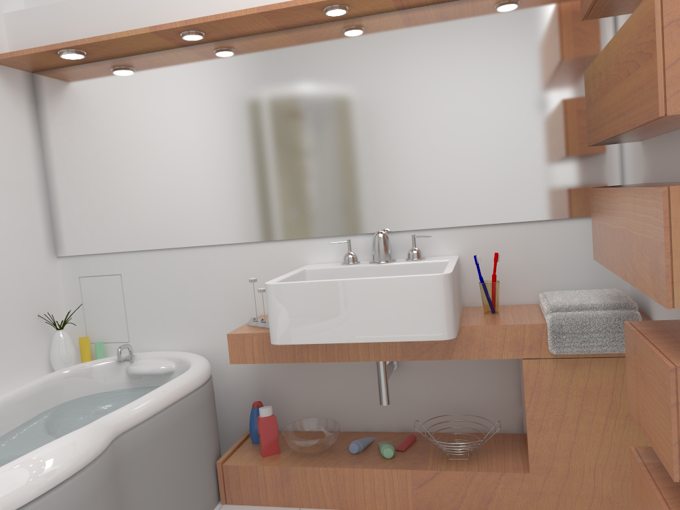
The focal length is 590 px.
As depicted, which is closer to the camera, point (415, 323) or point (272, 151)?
point (415, 323)

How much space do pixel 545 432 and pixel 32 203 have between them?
7.96ft

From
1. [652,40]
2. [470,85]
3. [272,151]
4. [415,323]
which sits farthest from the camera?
[272,151]

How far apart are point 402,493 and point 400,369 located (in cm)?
52

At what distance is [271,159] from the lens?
256 cm

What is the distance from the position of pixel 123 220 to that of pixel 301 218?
88cm

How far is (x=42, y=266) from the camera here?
9.16 ft

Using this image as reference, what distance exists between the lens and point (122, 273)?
2817 mm

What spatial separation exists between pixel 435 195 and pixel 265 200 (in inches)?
29.2

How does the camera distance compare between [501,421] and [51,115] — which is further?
[51,115]

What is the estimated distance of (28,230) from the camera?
272cm

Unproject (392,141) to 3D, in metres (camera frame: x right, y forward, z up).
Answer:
(0.21, 2.43, 0.47)

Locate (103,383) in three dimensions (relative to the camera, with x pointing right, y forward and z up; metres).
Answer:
(-1.07, 2.66, -0.58)

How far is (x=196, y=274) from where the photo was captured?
272cm

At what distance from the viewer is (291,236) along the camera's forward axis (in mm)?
2580

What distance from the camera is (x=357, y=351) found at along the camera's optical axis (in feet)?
7.21

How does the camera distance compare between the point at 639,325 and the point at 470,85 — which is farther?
the point at 470,85

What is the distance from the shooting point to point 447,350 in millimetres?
2113

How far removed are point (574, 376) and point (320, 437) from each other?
3.59 ft

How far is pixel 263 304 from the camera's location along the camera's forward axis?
2657mm

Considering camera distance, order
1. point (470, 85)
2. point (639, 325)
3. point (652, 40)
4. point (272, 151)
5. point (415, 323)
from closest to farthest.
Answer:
point (652, 40) < point (639, 325) < point (415, 323) < point (470, 85) < point (272, 151)

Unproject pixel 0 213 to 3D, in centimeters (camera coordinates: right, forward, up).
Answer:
(-148, 258, 18)

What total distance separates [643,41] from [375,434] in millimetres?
1872
